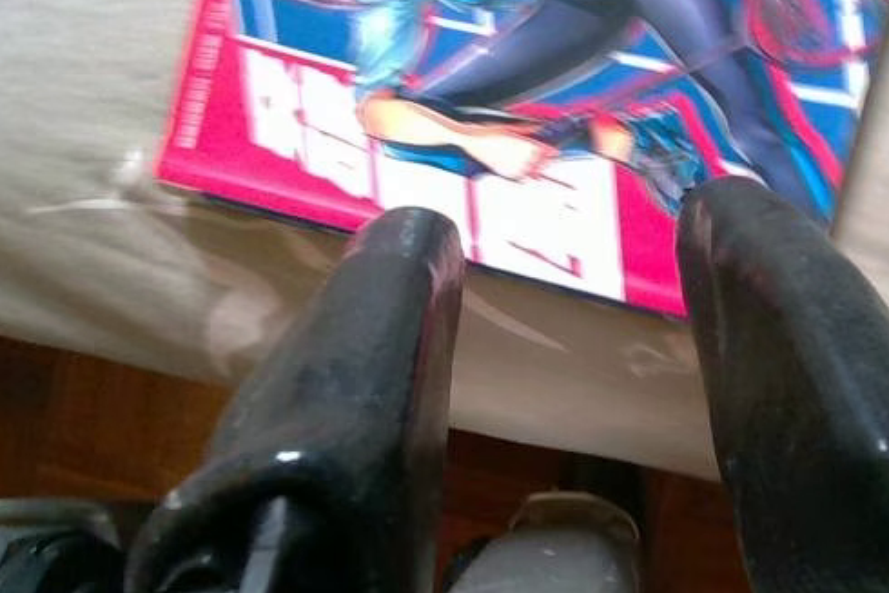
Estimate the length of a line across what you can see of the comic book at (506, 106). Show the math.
Real span ≈ 21.7 cm
Endpoints: (173, 106), (860, 106)
Span in pixels = 860 − 173 = 687 px
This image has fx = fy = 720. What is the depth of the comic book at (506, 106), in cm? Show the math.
Depth = focal length × real span / span in pixels = 720 × 21.7 / 687 = 22.7 cm
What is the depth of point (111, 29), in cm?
24.1
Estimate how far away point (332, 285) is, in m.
0.071
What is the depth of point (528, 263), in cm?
22.3
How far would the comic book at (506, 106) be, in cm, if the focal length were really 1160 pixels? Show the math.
Depth = focal length × real span / span in pixels = 1160 × 21.7 / 687 = 36.6 cm
